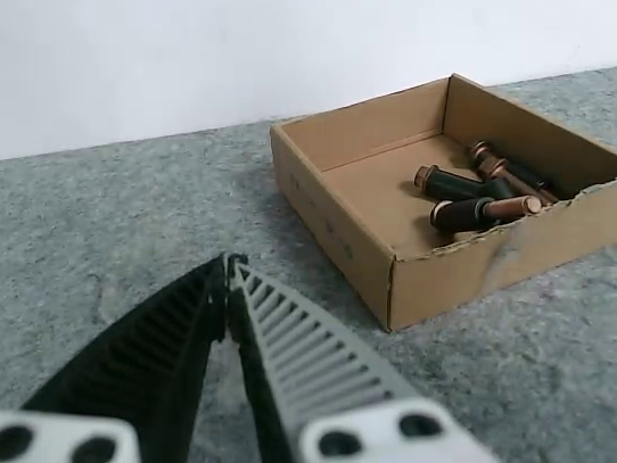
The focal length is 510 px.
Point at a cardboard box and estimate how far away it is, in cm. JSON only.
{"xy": [344, 218], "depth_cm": 26.1}
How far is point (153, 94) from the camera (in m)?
0.454
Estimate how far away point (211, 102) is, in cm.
46.2
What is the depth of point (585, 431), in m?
0.203
